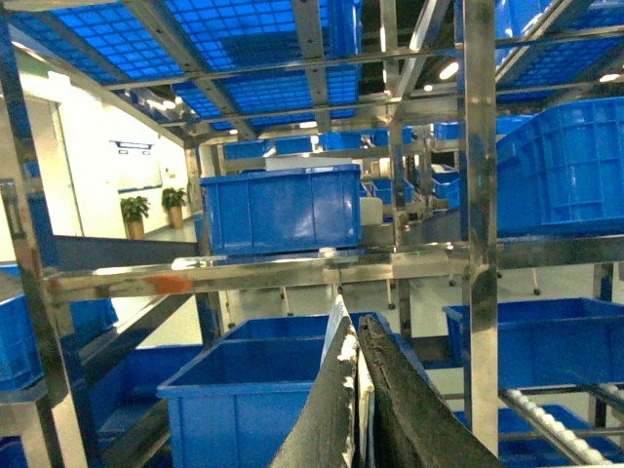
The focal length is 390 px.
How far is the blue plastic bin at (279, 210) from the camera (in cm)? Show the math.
Actual size ≈ 32.8 cm
Edges: (210, 217), (359, 204)
Apparent size = √((359 - 210)² + (217 - 204)²) = 150 px
Depth = focal length · actual size / apparent size = 390 · 32.8 / 150 = 85.3 cm
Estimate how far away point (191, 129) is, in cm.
120.8
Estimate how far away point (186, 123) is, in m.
1.036
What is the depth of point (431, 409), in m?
0.067
